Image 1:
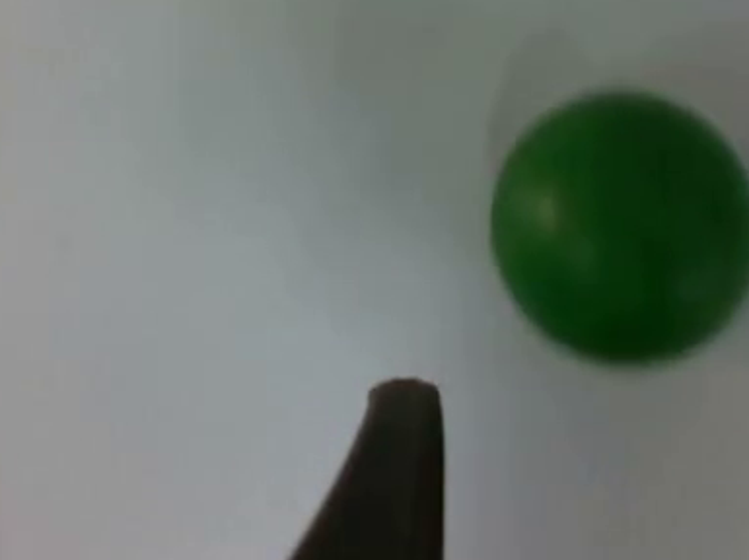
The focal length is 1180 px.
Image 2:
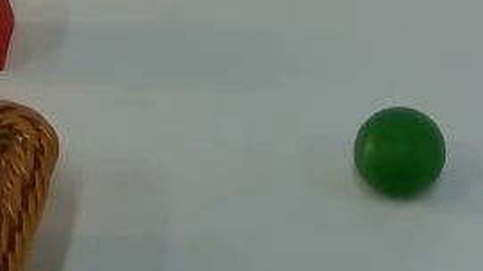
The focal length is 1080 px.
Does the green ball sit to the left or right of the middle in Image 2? Right
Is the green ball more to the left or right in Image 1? Right
